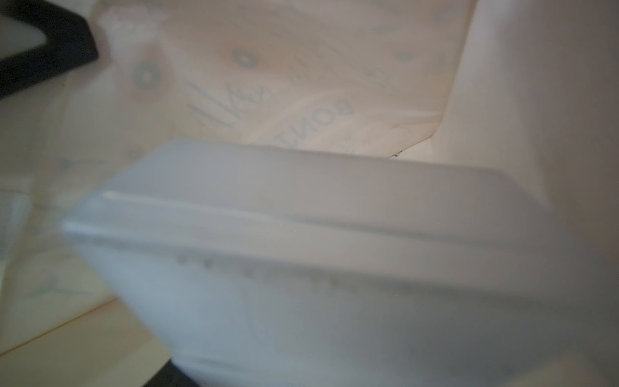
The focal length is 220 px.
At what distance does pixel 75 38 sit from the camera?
0.091 meters

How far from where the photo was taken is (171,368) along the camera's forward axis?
7.1 cm

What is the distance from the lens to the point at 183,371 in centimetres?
7.3

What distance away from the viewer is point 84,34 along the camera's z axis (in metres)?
0.092

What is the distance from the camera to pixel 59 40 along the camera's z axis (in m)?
0.088
